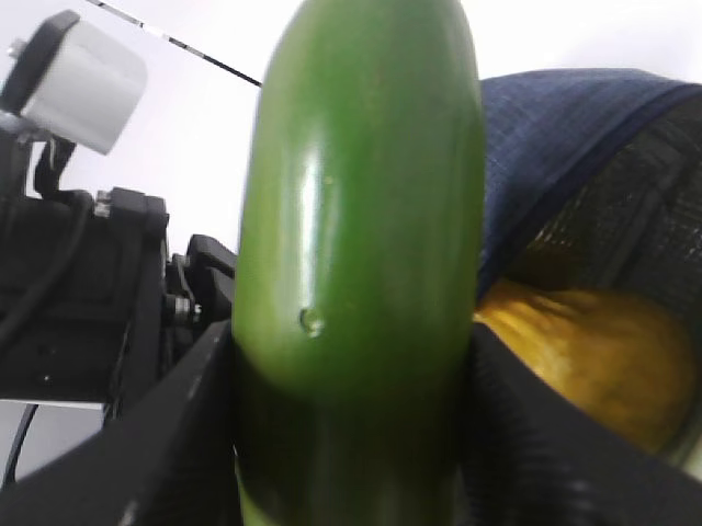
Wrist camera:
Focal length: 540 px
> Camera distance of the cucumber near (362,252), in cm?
Around 8.5 centimeters.
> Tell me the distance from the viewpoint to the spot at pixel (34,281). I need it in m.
That's 0.146 meters.
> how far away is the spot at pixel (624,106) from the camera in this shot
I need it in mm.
It's about 144 millimeters away.
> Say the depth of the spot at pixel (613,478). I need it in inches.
Maybe 2.5 inches.
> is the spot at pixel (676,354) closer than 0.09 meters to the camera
No
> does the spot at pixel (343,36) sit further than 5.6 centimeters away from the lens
Yes
